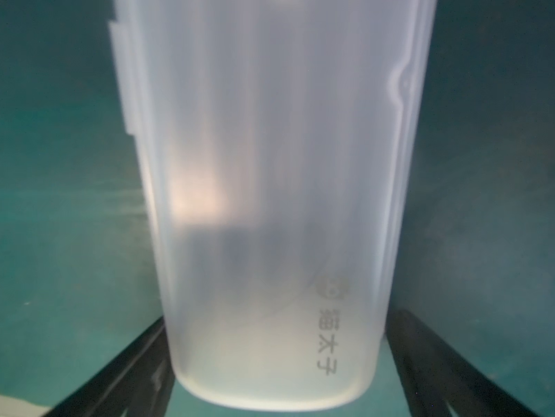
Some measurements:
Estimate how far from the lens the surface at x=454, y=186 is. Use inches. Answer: 3.3
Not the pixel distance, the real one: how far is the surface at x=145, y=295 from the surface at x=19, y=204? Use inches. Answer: 2.2
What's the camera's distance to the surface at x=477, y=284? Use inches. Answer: 3.7
